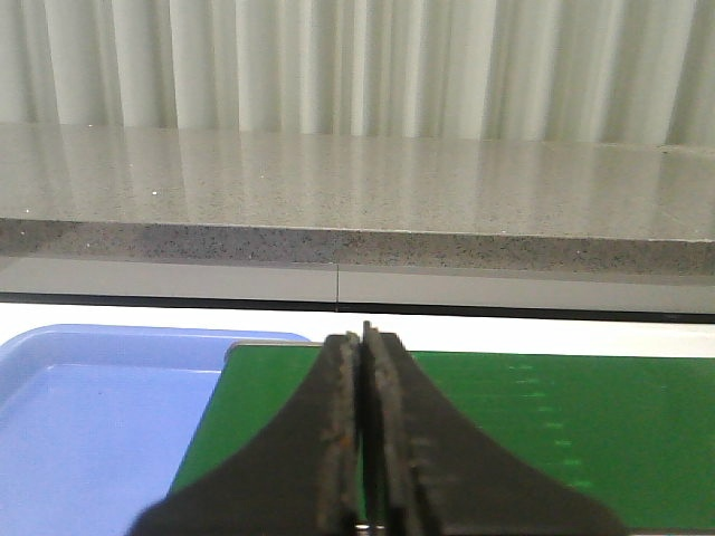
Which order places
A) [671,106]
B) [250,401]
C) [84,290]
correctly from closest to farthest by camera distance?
[250,401], [84,290], [671,106]

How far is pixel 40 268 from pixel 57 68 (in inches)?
25.87

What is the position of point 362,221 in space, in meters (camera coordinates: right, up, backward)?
(0.004, 0.023, -0.594)

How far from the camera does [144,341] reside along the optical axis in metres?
0.478

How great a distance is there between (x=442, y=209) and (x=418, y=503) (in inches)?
23.30

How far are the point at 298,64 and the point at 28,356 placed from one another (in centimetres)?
77.3

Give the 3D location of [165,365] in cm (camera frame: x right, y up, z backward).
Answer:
(-16.8, -10.7, -48.0)

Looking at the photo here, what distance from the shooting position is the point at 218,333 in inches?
19.06

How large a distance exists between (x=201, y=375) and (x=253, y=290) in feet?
0.468

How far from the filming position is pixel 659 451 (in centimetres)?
30.1

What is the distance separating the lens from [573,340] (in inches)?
21.86

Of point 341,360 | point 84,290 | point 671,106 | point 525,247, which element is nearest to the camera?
point 341,360

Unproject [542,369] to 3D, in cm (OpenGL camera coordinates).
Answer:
(12.6, -8.6, -37.6)

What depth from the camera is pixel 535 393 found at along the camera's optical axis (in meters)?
0.349

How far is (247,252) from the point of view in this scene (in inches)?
22.81

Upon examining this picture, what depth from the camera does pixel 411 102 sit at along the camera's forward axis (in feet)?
3.499

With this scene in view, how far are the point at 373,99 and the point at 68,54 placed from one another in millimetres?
601

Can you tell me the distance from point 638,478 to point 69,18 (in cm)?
117.4

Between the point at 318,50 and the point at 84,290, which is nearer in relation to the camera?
the point at 84,290

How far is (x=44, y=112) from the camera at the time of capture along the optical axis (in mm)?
1125

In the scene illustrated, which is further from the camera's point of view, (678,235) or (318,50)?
(318,50)

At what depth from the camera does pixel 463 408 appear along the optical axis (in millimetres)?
336

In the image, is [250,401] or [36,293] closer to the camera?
[250,401]
